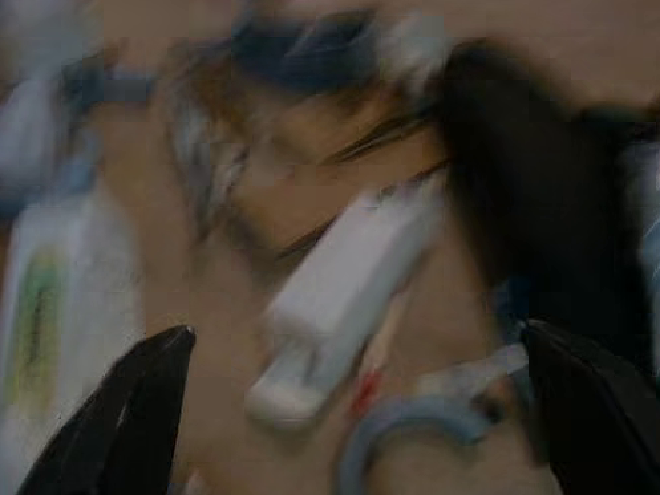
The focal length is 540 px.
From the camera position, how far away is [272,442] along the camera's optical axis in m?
0.209

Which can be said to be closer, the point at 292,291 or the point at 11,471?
the point at 11,471

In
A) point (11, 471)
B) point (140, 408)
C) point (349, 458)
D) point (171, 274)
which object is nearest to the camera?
point (140, 408)

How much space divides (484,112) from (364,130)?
0.223ft

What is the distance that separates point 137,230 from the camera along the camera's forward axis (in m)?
0.262

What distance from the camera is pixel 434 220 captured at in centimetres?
26.2

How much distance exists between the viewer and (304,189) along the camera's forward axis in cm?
27.4

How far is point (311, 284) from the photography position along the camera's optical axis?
0.227m

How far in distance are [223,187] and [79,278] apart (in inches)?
3.05

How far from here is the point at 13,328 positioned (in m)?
0.197

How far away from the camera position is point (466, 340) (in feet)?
0.793

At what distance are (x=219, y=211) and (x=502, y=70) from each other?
168 mm

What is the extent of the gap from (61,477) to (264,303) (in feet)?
0.600

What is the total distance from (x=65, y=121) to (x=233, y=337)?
0.151m

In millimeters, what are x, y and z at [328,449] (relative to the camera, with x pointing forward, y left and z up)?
(210, 1, -79)

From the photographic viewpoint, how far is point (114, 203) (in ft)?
0.890

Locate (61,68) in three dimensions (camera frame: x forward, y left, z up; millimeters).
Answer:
(295, 148, 98)

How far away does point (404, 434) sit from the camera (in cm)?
21.4

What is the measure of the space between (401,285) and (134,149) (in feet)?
0.539

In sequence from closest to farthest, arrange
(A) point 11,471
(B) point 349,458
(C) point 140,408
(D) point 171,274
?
1. (C) point 140,408
2. (A) point 11,471
3. (B) point 349,458
4. (D) point 171,274

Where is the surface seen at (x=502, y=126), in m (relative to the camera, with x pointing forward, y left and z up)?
(0.260, -0.082, 0.057)

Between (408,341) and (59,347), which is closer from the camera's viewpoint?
(59,347)

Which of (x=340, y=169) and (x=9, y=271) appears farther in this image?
(x=340, y=169)
